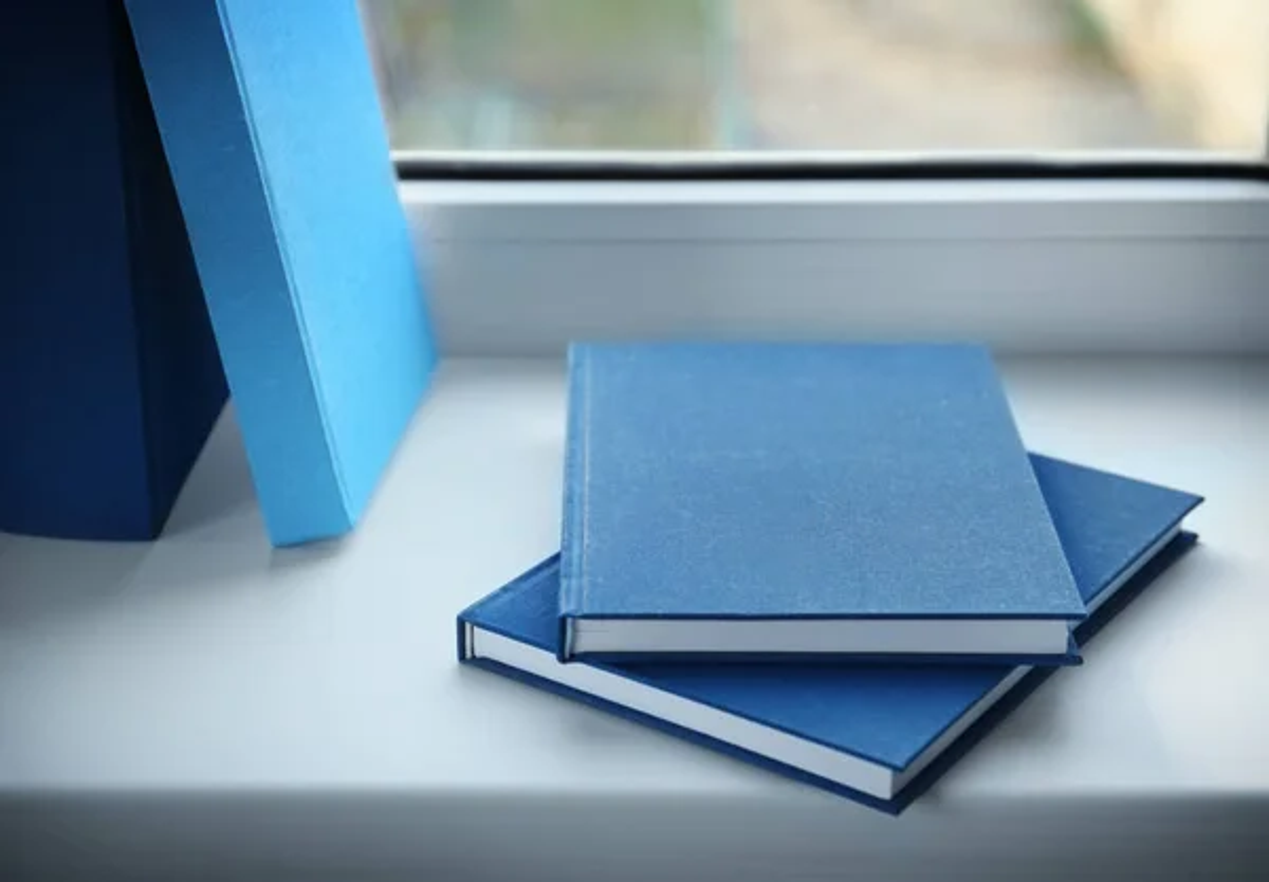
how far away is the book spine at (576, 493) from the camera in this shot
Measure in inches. 37.2 in
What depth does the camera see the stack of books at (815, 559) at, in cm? 90.6 cm
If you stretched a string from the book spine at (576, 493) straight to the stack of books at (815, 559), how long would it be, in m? 0.087 m
